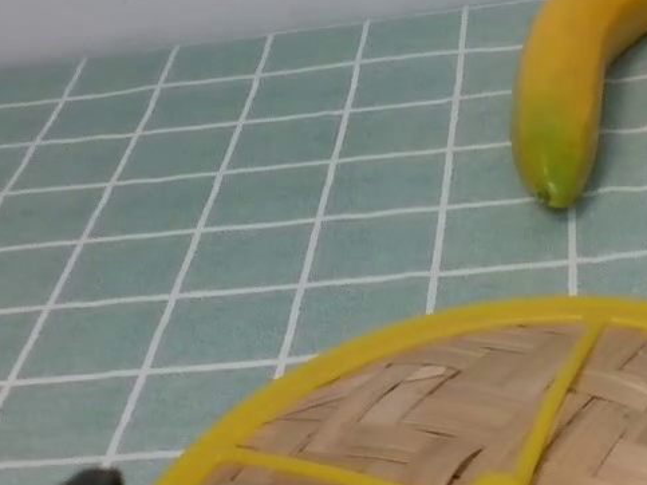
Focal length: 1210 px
How far does point [375, 480] lie from the point of view of this shot in centimetres? Format: JSON
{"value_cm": 29.6}
How far do you reckon point [489, 213] is from point [308, 249] in centimetres? Format: JSON
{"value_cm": 6.3}
Identify whichever of point [308, 249] and point [125, 457] lies farther from the camera. Format: JSON
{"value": "point [308, 249]"}
Need the closer of point [15, 478] and point [375, 32] to the camera. Format: JSON
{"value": "point [15, 478]"}
What depth does the camera see point [489, 213] at in centimetres? Format: JSON
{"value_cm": 40.6}
distance from camera to point [583, 160] in centimetres? Format: JSON
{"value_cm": 39.3}
